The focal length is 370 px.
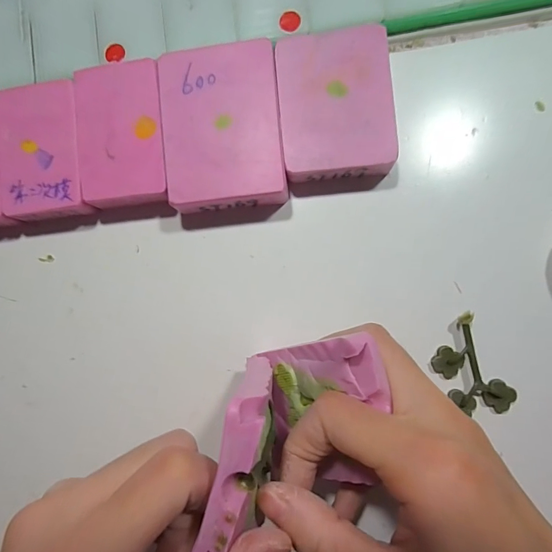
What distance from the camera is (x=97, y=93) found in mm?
186

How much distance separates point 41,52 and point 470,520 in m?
0.284

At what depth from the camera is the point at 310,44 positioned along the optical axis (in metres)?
0.178

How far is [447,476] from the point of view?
10.5 centimetres

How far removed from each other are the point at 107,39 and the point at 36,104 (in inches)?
2.06

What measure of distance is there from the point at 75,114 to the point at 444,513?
0.225 m

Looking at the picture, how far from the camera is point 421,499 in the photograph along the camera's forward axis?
0.106 meters

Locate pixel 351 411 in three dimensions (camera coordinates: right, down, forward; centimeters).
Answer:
(2.6, 4.6, 12.7)

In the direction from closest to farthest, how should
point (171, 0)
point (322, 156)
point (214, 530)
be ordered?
point (214, 530) → point (322, 156) → point (171, 0)

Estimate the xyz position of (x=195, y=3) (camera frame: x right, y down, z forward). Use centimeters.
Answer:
(-4.3, -14.5, 20.0)

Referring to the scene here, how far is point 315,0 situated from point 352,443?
0.208m

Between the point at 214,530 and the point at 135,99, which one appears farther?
the point at 135,99

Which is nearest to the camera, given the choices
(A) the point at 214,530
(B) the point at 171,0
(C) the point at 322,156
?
(A) the point at 214,530

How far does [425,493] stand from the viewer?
0.347 ft

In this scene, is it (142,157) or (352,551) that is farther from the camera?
(142,157)

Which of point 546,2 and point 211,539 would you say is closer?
point 211,539

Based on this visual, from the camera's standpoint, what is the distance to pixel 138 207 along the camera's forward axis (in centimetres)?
19.4

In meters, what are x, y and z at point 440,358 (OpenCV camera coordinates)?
(0.079, 0.040, 0.180)

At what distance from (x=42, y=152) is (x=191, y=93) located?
81 millimetres

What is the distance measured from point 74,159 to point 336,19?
0.496 feet

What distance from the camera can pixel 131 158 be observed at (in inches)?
7.25

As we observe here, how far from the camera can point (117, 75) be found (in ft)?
0.610

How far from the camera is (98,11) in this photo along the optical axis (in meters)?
0.203
